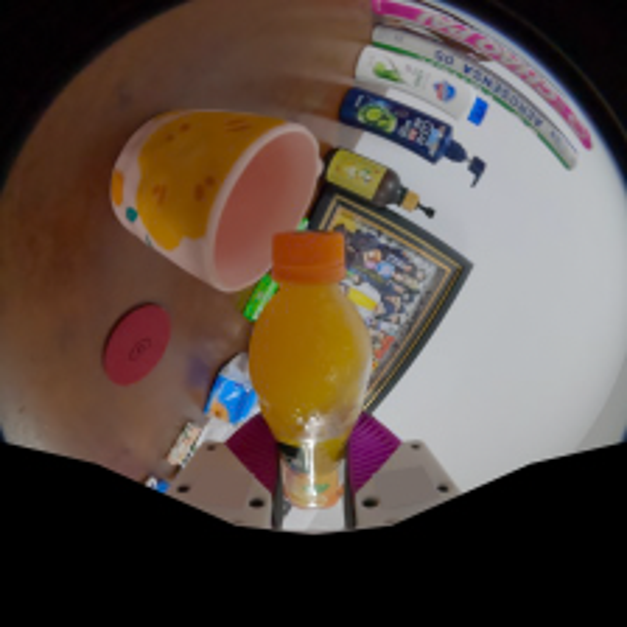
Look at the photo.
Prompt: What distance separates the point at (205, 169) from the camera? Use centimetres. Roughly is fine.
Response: 7 cm.

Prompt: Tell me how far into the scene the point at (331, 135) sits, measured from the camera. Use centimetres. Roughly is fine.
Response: 33 cm.

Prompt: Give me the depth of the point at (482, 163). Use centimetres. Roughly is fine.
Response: 25 cm.

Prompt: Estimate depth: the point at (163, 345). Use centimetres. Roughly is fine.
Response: 22 cm.

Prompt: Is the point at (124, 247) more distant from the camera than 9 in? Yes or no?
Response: No.

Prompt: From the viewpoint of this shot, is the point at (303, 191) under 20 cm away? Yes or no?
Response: Yes.

